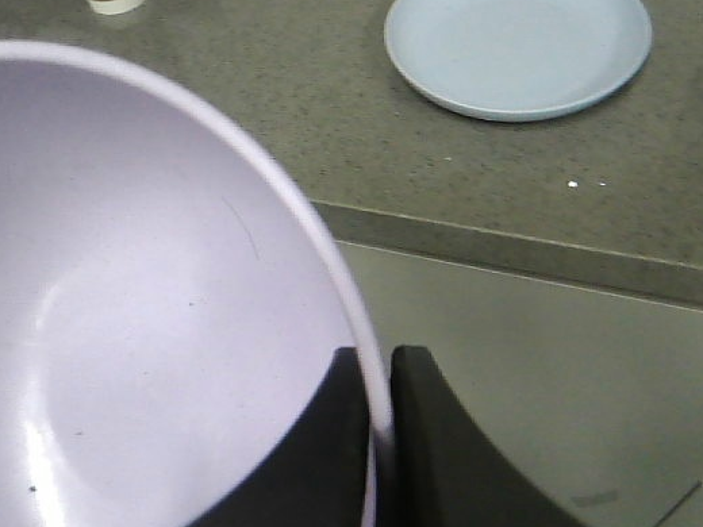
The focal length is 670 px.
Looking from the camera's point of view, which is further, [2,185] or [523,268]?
[523,268]

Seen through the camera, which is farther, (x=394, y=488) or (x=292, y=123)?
(x=292, y=123)

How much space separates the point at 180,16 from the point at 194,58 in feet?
0.254

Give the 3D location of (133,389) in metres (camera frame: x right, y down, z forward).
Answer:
(-0.054, 0.031, 0.172)

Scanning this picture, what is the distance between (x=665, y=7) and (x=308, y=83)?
34.1 cm

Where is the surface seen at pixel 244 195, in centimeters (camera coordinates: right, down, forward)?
(-2.3, -1.5, 14.4)

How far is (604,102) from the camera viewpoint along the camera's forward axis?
542 millimetres

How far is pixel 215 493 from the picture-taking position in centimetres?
16.6

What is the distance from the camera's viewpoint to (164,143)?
0.144m

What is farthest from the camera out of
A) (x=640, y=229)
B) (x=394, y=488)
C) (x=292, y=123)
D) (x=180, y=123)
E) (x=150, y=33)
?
(x=150, y=33)

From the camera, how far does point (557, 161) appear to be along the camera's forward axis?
518mm

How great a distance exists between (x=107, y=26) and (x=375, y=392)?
0.705 meters

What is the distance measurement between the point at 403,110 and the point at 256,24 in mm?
201

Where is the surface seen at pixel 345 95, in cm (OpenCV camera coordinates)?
(-0.6, -15.2, 60.1)

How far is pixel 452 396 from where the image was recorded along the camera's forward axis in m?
0.099

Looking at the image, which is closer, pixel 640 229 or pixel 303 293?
pixel 303 293

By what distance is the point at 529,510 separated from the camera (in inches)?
2.81

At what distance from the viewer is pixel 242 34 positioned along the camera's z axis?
26.34 inches

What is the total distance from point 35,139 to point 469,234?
0.391 metres

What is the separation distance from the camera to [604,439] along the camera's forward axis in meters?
0.635

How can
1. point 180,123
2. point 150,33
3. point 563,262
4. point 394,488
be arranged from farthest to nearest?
1. point 150,33
2. point 563,262
3. point 180,123
4. point 394,488

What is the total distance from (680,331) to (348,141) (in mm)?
296

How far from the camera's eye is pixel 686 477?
644mm
